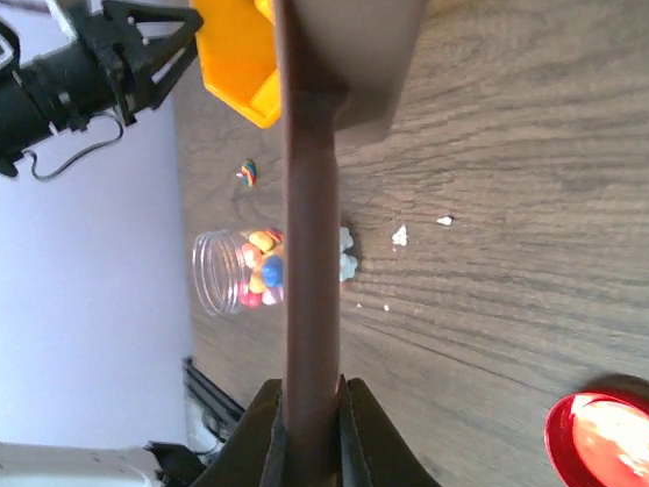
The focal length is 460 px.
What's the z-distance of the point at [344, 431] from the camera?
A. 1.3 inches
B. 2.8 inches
B.

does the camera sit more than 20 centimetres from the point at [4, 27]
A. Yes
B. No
A.

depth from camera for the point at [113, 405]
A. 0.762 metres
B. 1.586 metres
A.

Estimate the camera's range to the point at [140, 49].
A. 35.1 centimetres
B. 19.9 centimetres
A.

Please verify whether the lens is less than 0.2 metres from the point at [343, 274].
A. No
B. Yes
A.

